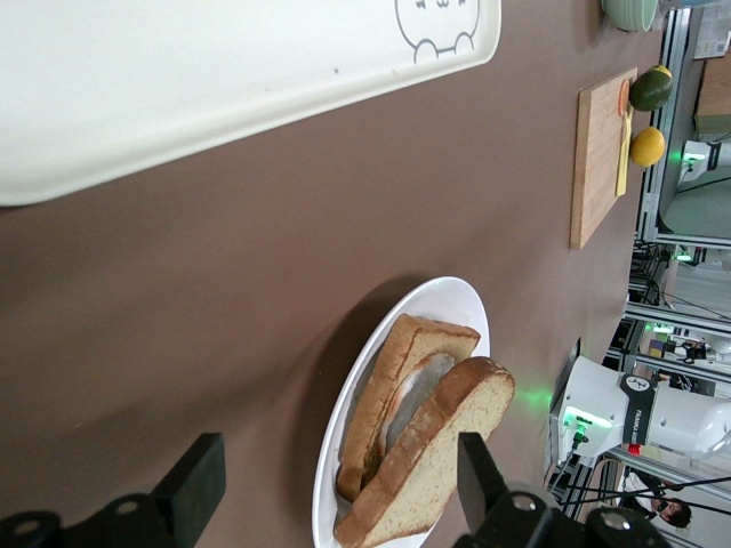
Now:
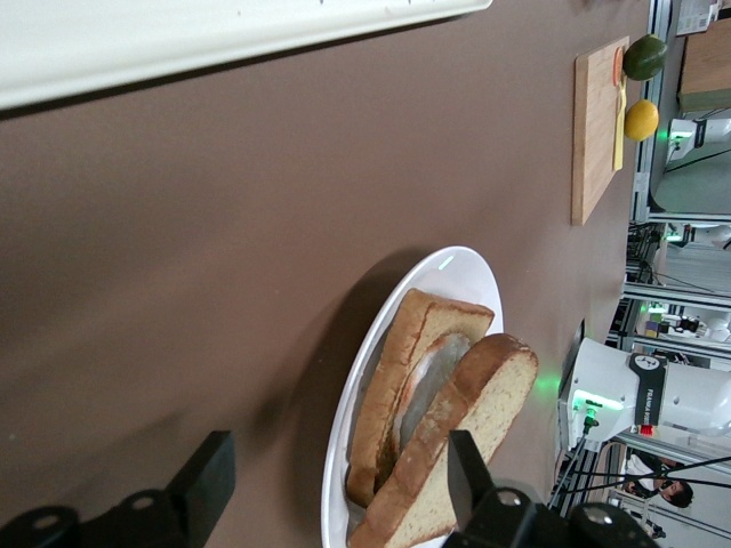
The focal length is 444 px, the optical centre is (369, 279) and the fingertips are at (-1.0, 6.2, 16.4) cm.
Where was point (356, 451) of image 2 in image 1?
[347, 452]
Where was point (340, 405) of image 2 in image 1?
[334, 412]
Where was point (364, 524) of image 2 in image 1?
[350, 516]
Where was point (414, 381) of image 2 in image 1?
[400, 395]
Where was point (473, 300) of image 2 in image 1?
[462, 323]
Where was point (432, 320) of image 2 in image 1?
[419, 342]
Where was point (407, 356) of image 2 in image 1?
[395, 373]
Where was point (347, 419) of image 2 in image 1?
[340, 424]
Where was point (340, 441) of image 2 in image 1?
[333, 443]
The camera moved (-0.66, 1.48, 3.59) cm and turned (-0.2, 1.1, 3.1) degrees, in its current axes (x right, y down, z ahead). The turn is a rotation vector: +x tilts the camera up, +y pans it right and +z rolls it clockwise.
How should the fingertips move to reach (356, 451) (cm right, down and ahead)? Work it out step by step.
Same point in image 1: (347, 452)
Lens distortion: small
With the camera's turn undone = (347, 452) rotated by (0.2, -1.1, -3.1) degrees = (348, 452)
Parallax in x = 348 - 356 = -8 px, too small to triangulate
Depth ≈ 24.4 cm
Right of the camera = (x - centre x) × depth / focal length = (356 - 369) × 24.4 / 444 = -0.7 cm
Down from the camera = (y - centre y) × depth / focal length = (451 - 279) × 24.4 / 444 = 9.5 cm
Offset = (right, down, depth) - fingertips = (-0.7, 9.5, 24.4) - (-1.0, 6.2, 16.4) = (0.3, 3.3, 8.0) cm
Between the fingers? no
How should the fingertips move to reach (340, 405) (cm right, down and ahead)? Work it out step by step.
Same point in image 1: (334, 412)
Lens distortion: small
With the camera's turn undone = (334, 412) rotated by (0.2, -1.1, -3.1) degrees = (333, 412)
Parallax in x = 333 - 340 = -7 px, too small to triangulate
Depth ≈ 19.2 cm
Right of the camera = (x - centre x) × depth / focal length = (340 - 369) × 19.2 / 444 = -1.3 cm
Down from the camera = (y - centre y) × depth / focal length = (405 - 279) × 19.2 / 444 = 5.4 cm
Offset = (right, down, depth) - fingertips = (-1.3, 5.4, 19.2) - (-1.0, 6.2, 16.4) = (-0.3, -0.8, 2.8) cm
Between the fingers? no
